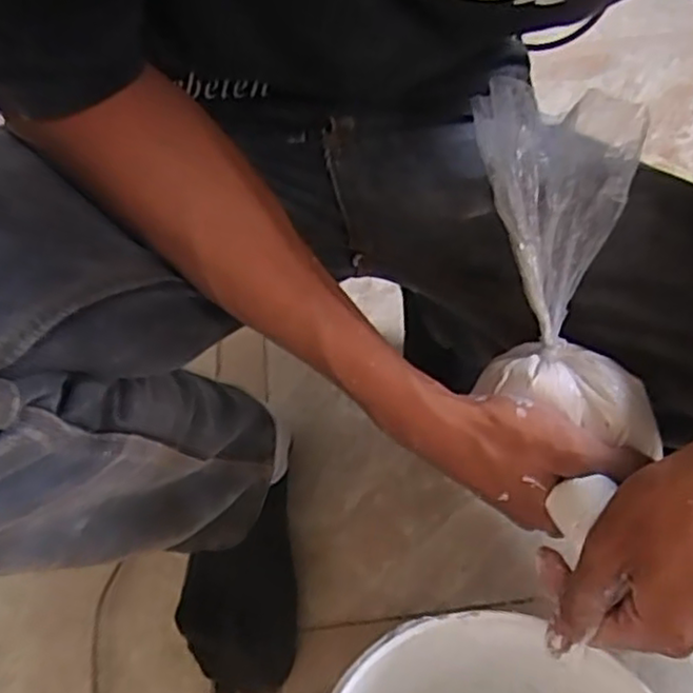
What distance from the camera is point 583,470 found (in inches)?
14.00

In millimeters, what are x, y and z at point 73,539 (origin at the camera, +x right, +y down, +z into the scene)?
(-138, 98, 360)

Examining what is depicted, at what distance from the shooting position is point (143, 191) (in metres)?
0.320

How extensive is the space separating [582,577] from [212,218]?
241mm

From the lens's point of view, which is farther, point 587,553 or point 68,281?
point 587,553

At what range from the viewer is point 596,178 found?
0.376 meters

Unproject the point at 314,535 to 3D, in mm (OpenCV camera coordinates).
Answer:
(-27, 160, 601)

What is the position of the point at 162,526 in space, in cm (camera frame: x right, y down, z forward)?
(-11.4, 11.1, 44.1)

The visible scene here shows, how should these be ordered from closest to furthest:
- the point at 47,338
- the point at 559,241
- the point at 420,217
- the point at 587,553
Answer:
the point at 47,338 < the point at 587,553 < the point at 559,241 < the point at 420,217

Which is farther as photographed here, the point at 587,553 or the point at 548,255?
the point at 548,255

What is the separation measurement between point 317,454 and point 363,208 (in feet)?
0.902

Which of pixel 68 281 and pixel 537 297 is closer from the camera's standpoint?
pixel 68 281

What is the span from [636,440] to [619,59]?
2.671 ft

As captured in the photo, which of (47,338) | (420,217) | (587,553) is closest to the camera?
(47,338)

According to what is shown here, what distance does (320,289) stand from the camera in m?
0.350

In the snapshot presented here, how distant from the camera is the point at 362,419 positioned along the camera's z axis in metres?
0.671

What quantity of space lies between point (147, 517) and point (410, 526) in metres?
0.248

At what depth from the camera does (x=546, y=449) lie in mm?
358

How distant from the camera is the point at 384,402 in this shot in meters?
0.361

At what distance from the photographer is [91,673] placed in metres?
0.532

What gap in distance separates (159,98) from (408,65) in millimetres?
151

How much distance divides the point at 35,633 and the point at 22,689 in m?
0.041

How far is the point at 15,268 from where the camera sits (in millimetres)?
257
